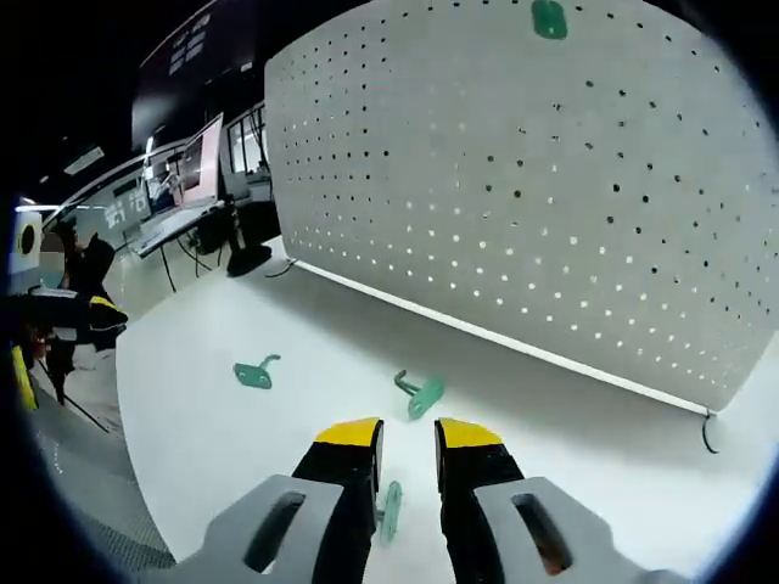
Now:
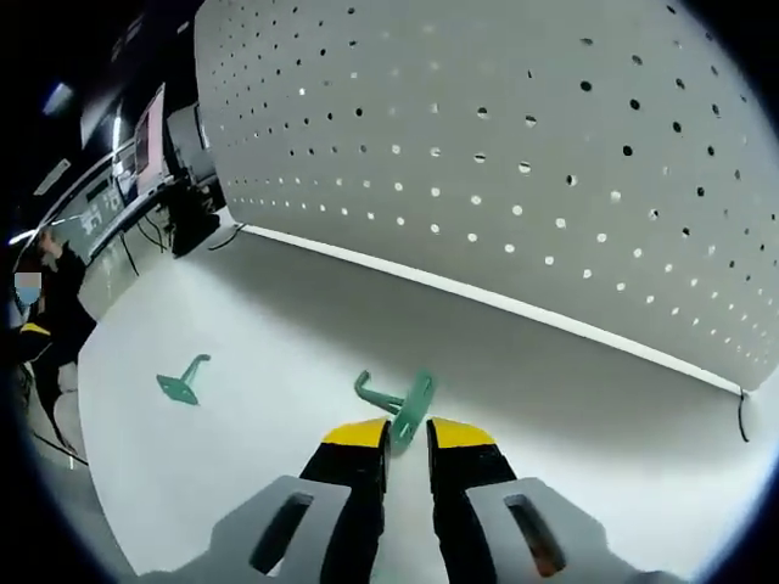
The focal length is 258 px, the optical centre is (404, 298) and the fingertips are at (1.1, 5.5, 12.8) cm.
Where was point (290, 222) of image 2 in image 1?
[336, 261]
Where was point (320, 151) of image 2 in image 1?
[364, 202]
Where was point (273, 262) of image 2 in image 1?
[324, 294]
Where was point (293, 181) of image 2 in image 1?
[341, 227]
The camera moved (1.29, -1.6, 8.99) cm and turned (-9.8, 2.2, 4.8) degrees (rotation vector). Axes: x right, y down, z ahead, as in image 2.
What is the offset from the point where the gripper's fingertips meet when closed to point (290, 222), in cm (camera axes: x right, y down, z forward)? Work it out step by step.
Match in image 1: (336, 261)
Lens distortion: too large to triangulate
Estimated depth ≈ 23.8 cm
Right of the camera ≈ -11.8 cm
Down from the camera ≈ -7.9 cm
From the fingertips = (right, down, depth) - fingertips = (-11.8, -7.9, 23.8) - (1.1, 5.5, 12.8) = (-12.9, -13.4, 11.0) cm
Would closing now pinch that exact spot? no
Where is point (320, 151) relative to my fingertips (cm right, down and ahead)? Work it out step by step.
Match in image 1: (364, 202)
Lens distortion: too large to triangulate
Estimated depth ≈ 16.2 cm
Right of the camera ≈ -6.3 cm
Down from the camera ≈ -11.0 cm
From the fingertips = (right, down, depth) - fingertips = (-6.3, -11.0, 16.2) - (1.1, 5.5, 12.8) = (-7.4, -16.5, 3.4) cm
Would closing now pinch that exact spot? no
